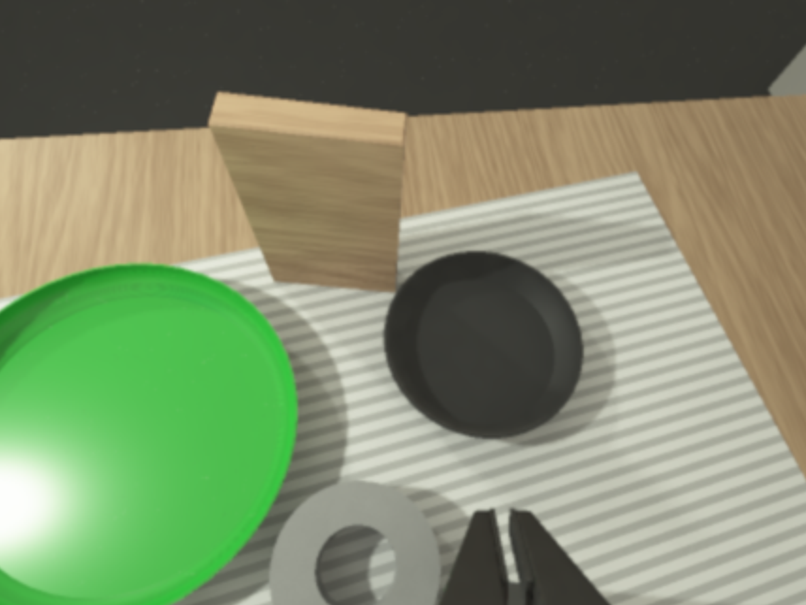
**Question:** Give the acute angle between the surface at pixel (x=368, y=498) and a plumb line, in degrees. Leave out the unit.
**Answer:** 90

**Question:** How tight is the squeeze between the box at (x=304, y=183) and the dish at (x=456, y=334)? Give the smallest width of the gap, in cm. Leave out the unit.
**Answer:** 0.5

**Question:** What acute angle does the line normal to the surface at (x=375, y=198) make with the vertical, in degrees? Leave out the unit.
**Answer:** 90

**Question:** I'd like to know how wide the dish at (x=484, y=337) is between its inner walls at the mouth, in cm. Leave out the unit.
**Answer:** 9.3

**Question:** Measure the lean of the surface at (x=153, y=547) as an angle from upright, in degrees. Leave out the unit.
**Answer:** 90

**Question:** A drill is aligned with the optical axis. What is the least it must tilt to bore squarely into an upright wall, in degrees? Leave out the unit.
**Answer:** 64

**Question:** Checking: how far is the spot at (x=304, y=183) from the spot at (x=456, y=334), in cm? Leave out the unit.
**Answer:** 10.6

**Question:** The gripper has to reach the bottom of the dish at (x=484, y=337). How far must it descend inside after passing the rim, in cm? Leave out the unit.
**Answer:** 1.3

